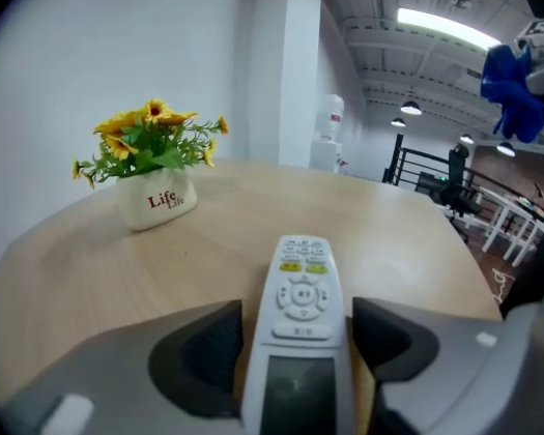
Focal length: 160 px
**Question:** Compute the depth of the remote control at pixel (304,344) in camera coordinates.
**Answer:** 5.9 centimetres.

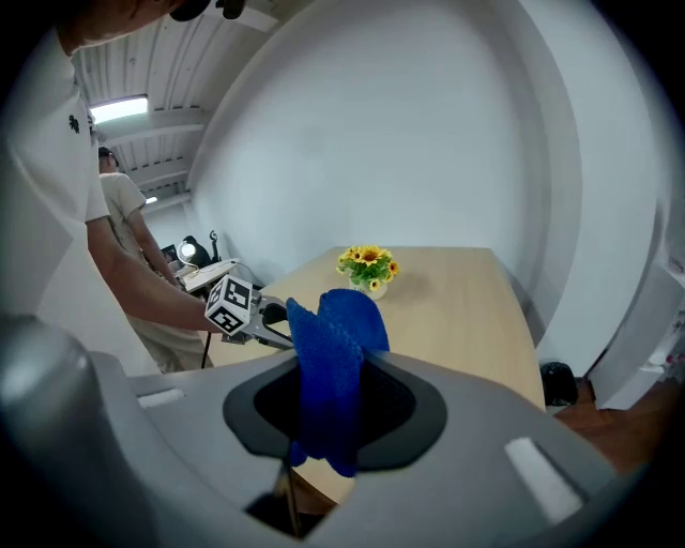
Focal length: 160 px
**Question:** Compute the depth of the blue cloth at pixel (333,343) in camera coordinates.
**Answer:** 9.0 centimetres.

